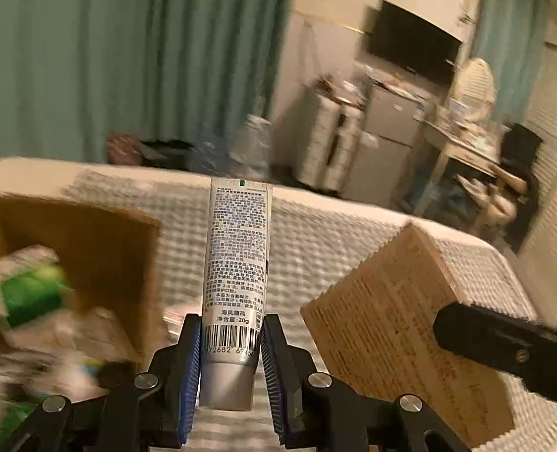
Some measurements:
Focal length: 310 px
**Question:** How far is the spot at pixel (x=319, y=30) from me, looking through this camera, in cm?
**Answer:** 171

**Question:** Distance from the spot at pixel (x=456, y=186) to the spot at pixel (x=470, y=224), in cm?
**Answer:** 24

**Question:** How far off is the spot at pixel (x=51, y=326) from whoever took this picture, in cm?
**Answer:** 27

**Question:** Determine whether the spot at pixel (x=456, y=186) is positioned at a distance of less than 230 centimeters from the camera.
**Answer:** Yes

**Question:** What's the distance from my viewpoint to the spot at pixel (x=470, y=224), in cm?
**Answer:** 157

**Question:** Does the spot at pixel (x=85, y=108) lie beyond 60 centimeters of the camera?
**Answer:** Yes

